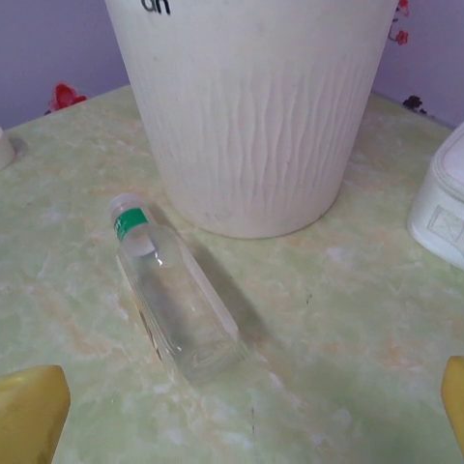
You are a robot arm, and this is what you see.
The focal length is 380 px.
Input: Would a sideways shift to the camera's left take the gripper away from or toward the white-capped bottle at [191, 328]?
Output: Toward.
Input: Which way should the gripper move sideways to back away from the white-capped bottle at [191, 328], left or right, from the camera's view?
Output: Right.
